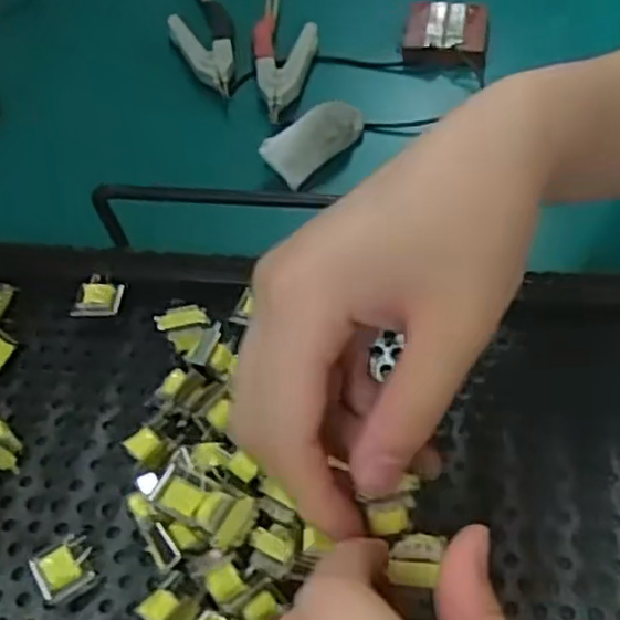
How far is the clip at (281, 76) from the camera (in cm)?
43.9
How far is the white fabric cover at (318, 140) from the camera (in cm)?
39.7
